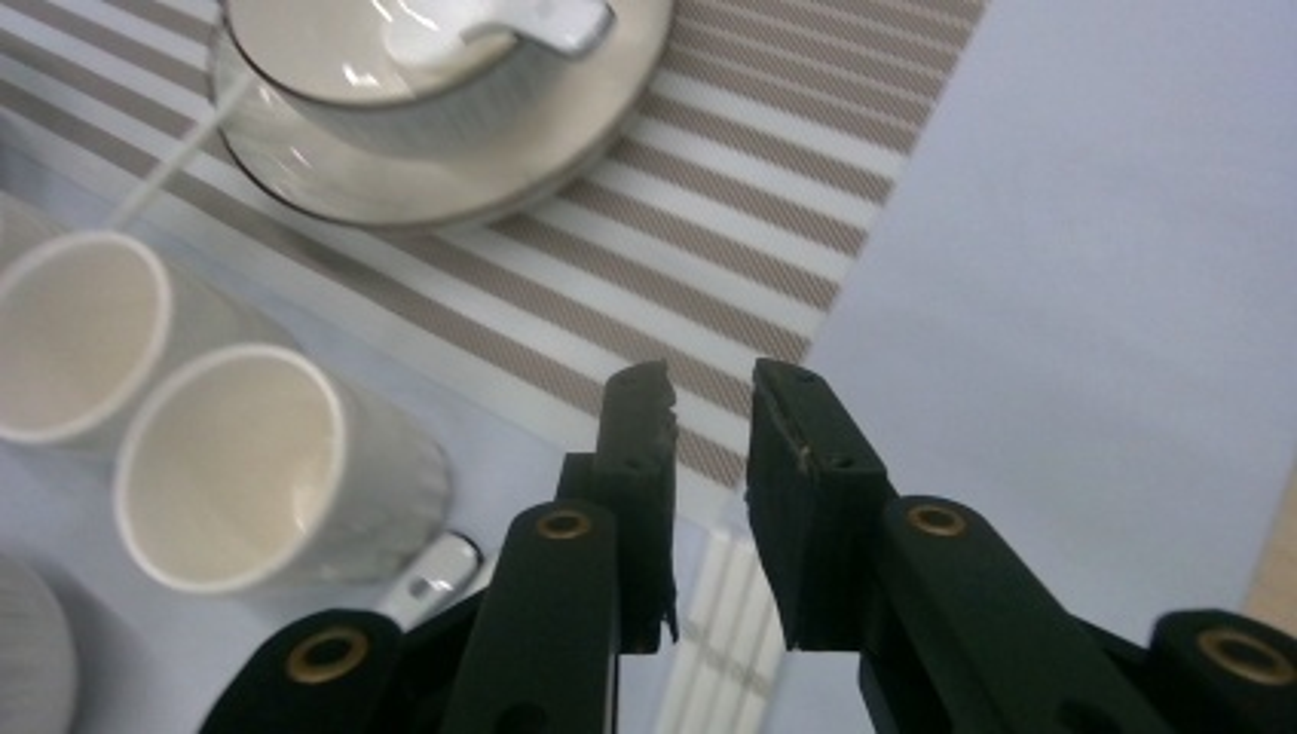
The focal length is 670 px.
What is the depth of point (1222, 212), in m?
0.22
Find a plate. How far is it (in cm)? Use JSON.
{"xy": [359, 188], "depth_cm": 25.4}
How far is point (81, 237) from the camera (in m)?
0.19
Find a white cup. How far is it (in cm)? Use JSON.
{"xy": [282, 484], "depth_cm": 21.0}
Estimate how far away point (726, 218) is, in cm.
24.2
